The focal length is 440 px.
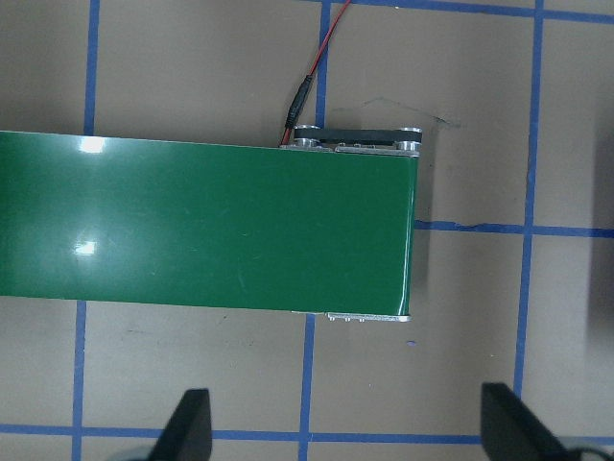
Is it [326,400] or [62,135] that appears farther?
[326,400]

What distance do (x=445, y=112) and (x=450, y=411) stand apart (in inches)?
13.04

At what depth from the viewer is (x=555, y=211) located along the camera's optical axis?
49.5 cm

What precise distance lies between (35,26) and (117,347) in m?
0.345

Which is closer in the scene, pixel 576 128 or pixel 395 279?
pixel 395 279

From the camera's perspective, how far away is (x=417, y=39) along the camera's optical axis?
0.479 meters

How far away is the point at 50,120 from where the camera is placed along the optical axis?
46.1cm

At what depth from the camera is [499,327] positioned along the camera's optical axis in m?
0.496

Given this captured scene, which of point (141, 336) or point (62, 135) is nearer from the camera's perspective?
point (62, 135)

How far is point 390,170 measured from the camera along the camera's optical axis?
416mm

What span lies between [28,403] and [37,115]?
30.5 centimetres

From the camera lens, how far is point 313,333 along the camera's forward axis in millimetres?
484

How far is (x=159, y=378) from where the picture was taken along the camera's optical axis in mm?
477

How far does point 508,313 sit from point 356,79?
30.9 cm

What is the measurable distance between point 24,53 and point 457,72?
457 mm

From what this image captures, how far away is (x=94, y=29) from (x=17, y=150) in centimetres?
15.5

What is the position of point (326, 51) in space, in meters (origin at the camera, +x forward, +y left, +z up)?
(0.474, -0.017, 0.191)

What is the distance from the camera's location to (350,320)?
0.486 metres

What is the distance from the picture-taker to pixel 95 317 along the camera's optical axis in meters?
0.470

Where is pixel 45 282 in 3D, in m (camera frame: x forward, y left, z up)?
(0.403, 0.242, -0.048)

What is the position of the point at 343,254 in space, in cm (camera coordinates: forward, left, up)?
(41.7, -3.1, -2.3)
